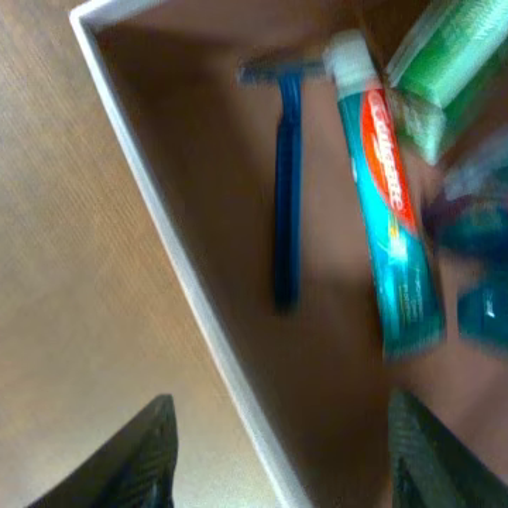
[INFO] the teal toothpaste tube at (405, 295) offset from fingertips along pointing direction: 12.4 centimetres
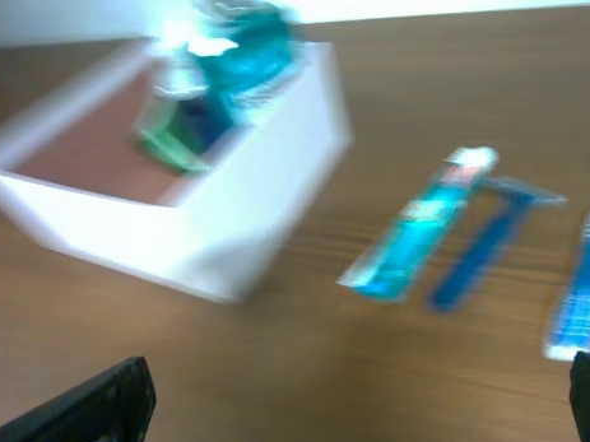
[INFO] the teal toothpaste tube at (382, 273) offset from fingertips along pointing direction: 16.9 centimetres
